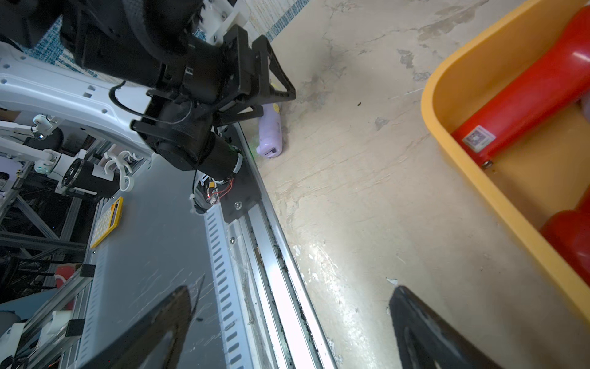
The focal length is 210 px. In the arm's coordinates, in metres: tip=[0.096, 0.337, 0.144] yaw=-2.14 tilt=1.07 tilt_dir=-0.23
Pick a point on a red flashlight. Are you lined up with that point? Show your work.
Red flashlight: pixel (536, 93)
Where the gripper would land, going straight down: (366, 305)
Error right in the image ≈ 0.152 m
Error up in the image ≈ 0.123 m
Image right, in the arm's axes = (cos(yaw), sin(yaw)) = (cos(-2.14), sin(-2.14)) = (-0.539, -0.842)
Image up, in the arm's axes = (-sin(yaw), cos(yaw)) = (0.842, -0.539)
Move = error right × image right + error up × image up = 0.152 × (-0.539, -0.842) + 0.123 × (0.842, -0.539) = (0.022, -0.194) m
New position = tip + move = (0.096, 0.337) + (0.022, -0.194) = (0.118, 0.143) m
Distance to move = √(0.022² + (-0.194)²) = 0.195 m
Lined up (within 0.02 m)? 0.195 ≥ 0.02, so no
